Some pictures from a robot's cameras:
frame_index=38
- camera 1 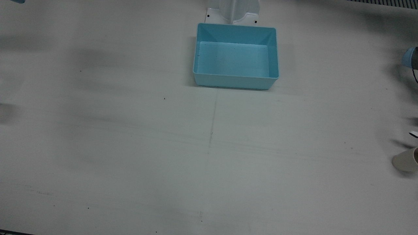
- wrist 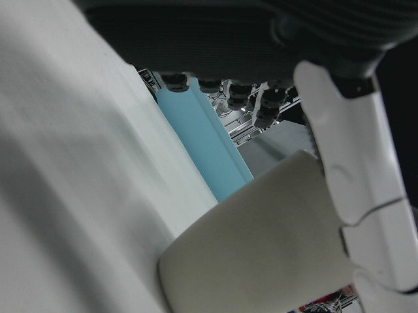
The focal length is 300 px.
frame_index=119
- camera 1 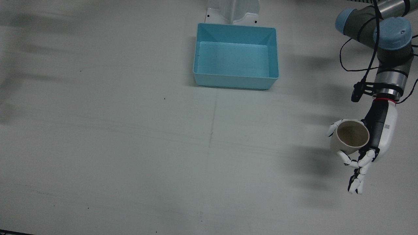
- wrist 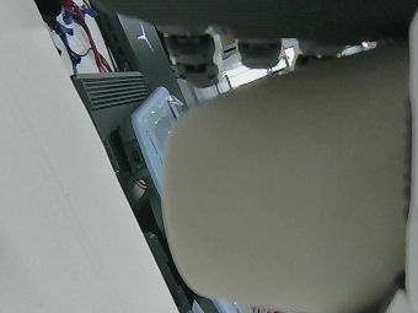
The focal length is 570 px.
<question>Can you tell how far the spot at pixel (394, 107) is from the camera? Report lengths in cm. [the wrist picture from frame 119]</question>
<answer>Approximately 10.0 cm.</answer>
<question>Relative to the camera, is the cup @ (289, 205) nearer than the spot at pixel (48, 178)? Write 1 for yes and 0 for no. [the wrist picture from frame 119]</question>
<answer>1</answer>
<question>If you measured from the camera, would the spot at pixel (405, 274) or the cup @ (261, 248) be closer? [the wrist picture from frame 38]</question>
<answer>Should be the spot at pixel (405, 274).</answer>
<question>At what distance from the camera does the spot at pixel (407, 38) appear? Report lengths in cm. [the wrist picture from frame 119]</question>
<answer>It's roughly 9.4 cm from the lens.</answer>
